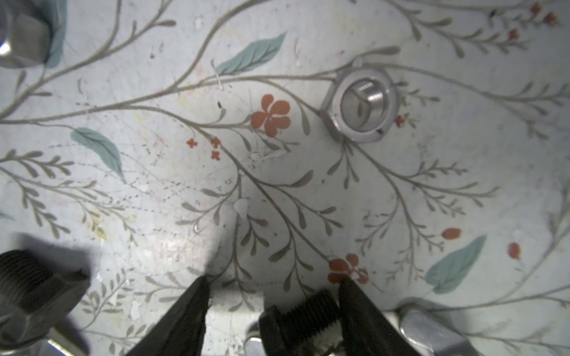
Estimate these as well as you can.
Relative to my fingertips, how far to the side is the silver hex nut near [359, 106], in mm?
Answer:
36 millimetres to the right
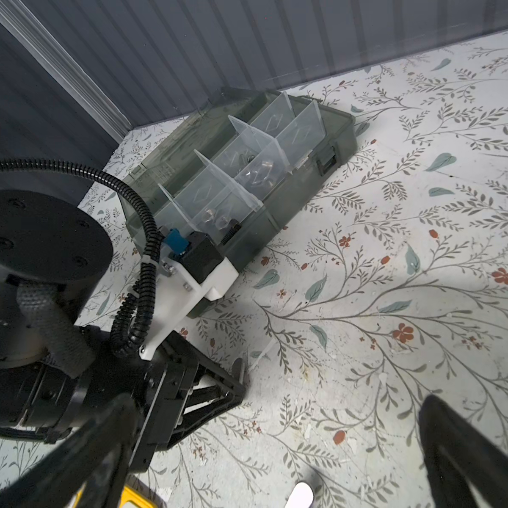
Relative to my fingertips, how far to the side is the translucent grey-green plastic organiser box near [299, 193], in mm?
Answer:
30 millimetres to the right
